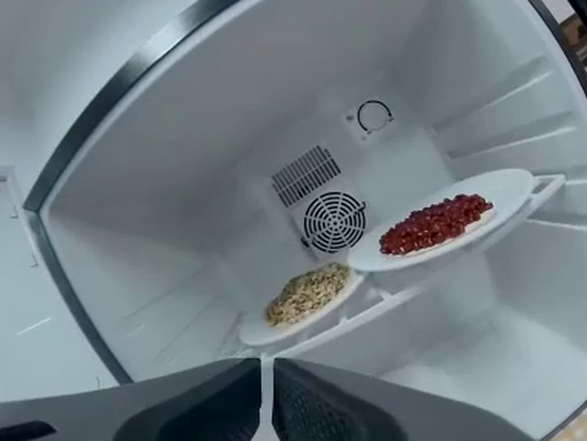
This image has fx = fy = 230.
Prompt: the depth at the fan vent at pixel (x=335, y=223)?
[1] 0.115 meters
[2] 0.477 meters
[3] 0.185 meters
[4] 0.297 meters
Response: [4] 0.297 meters

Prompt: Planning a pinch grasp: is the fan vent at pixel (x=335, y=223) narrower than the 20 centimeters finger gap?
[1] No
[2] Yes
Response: [2] Yes

